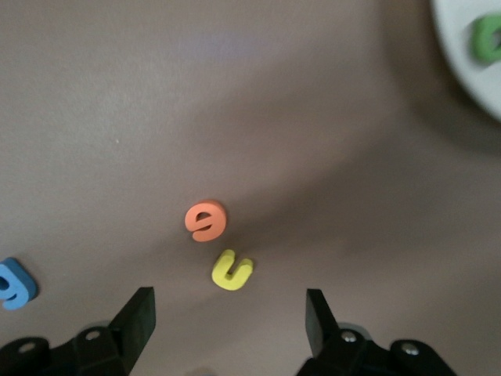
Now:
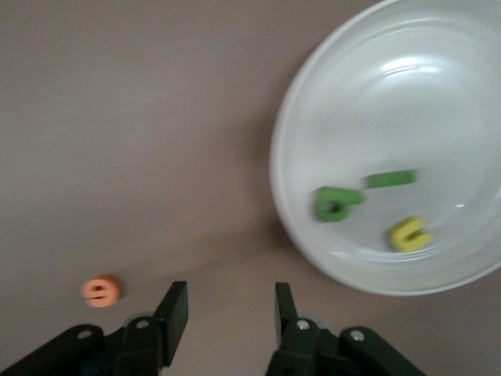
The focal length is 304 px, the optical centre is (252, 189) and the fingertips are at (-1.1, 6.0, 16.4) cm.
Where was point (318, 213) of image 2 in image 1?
[476, 55]
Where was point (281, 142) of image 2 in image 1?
out of view
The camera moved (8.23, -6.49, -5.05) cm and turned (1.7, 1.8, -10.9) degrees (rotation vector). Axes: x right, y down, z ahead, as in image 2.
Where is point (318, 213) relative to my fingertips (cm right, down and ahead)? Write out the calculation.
Same point in image 1: (476, 55)
Lens distortion: small
Without the rotation = (476, 55) rotated by (-1.7, -1.8, 10.9) degrees = (479, 111)
Disparity in x = 479 − 318 = 161 px
Pixels from centre = 479 − 252 = 227 px
Depth = (focal length × move right − pixels from centre × move ahead) / disparity = (304 × 8.23 − 227 × (-5.05)) / 161 = (2501.92 − (-1146.35)) / 161 = 3648.27 / 161 = 22.7 cm
Right of the camera = (x − centre x) × depth / focal length = (318 − 252) × 22.7 / 304 = 4.9 cm
Down from the camera = (y − centre y) × depth / focal length = (213 − 189) × 22.7 / 304 = 1.8 cm
From the fingertips = (right, down, depth) − fingertips = (4.9, 1.8, 22.7) − (-1.1, 6.0, 16.4) = (6.0, -4.2, 6.3) cm
Would closing now pinch that exact spot? no
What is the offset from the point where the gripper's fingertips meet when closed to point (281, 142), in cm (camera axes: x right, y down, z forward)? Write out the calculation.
Same point in image 1: out of view, so can't triangulate
Estimated depth ≈ 19.0 cm
Right of the camera = (x − centre x) × depth / focal length = (281 − 252) × 19.0 / 304 = 1.8 cm
Down from the camera = (y − centre y) × depth / focal length = (142 − 189) × 19.0 / 304 = -2.9 cm
From the fingertips = (right, down, depth) − fingertips = (1.8, -2.9, 19.0) − (-1.1, 6.0, 16.4) = (2.9, -8.9, 2.6) cm
Would closing now pinch that exact spot? no
